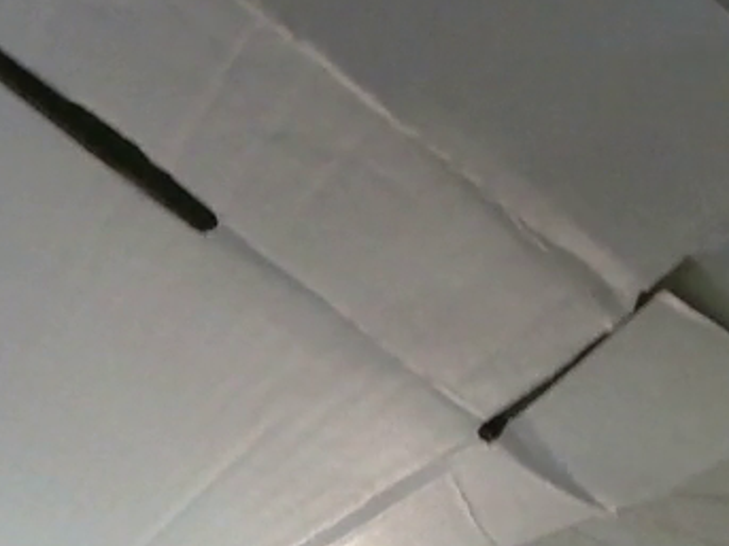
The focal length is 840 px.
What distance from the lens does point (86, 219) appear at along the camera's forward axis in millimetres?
141

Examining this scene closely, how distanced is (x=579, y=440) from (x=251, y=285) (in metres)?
0.055

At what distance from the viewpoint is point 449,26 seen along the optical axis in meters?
0.092

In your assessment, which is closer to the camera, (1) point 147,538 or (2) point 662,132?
(2) point 662,132

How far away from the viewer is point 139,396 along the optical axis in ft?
0.535

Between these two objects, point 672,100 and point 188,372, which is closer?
point 672,100

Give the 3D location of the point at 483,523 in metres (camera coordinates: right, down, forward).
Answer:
(0.020, 0.042, 0.139)

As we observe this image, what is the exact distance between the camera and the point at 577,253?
0.101 metres

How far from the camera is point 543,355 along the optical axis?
0.369ft

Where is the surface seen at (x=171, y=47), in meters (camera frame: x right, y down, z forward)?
(-0.026, -0.030, 0.113)

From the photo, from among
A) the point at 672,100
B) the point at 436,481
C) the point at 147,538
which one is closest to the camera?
the point at 672,100

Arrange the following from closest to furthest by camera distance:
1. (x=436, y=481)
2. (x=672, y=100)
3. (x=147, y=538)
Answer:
(x=672, y=100) → (x=436, y=481) → (x=147, y=538)

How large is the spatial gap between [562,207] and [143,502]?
12.9 centimetres

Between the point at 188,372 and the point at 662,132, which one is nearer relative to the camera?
the point at 662,132

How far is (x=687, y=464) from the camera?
0.365 ft

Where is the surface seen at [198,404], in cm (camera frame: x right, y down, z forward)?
(-3.1, 2.5, 15.6)

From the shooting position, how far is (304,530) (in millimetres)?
165

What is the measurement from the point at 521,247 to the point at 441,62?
0.082 feet

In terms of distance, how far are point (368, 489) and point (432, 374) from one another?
35mm

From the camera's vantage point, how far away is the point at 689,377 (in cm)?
10.3

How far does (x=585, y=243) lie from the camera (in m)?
0.100

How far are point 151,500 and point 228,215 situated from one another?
87mm

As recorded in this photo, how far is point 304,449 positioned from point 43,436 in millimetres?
74
